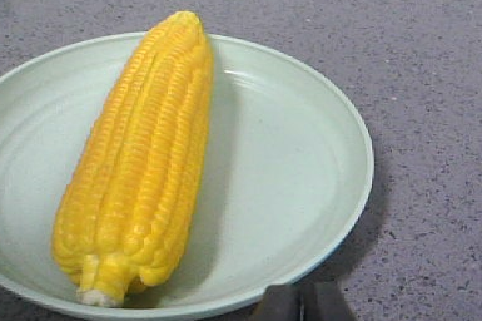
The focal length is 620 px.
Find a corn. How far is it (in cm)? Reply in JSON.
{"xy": [124, 213], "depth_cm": 22.8}
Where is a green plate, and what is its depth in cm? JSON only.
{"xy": [288, 166], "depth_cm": 29.8}
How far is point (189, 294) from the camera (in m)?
0.241
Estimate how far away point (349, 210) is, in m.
0.255
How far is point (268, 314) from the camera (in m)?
0.102
